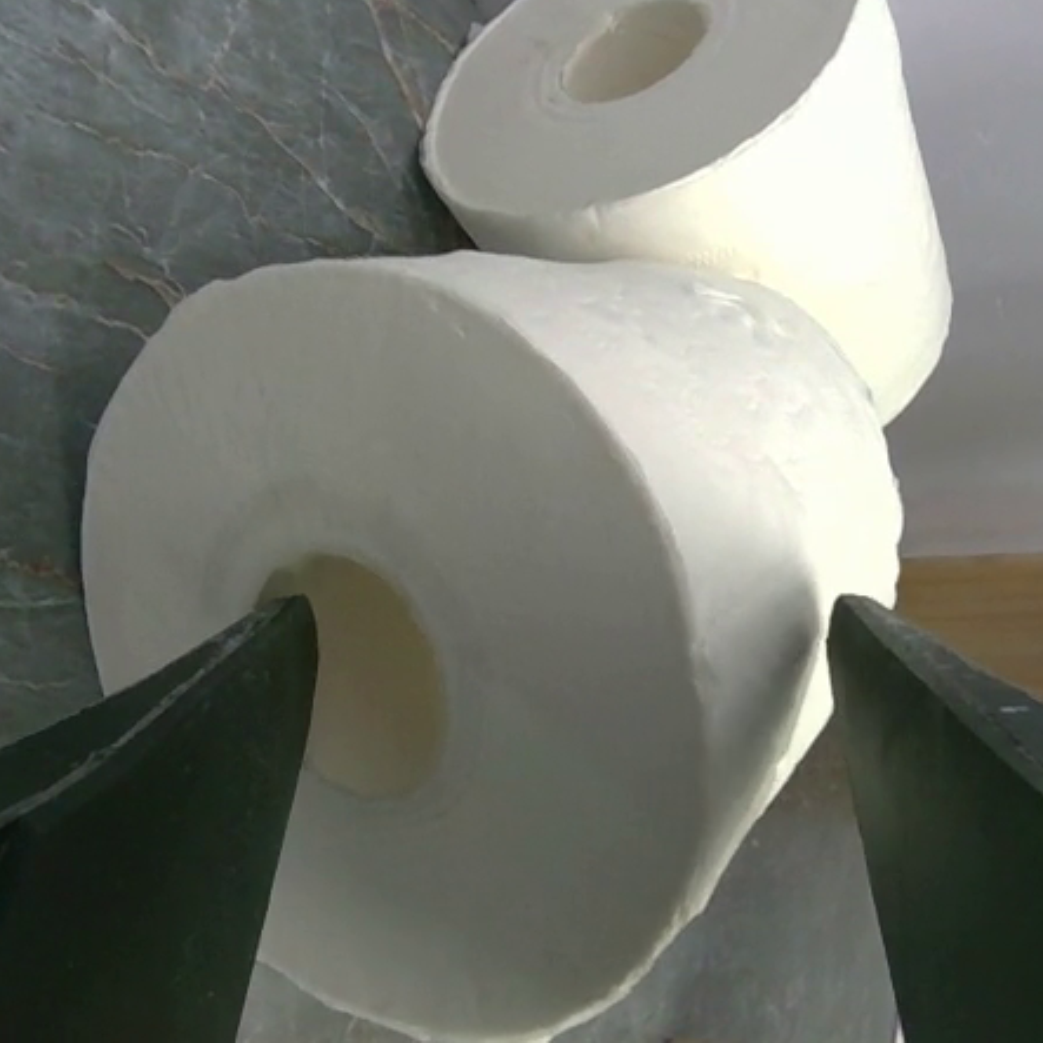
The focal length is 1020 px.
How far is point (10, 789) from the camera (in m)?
0.08
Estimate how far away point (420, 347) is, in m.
0.12
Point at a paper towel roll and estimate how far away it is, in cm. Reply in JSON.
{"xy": [669, 114], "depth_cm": 20.9}
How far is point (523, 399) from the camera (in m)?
0.12
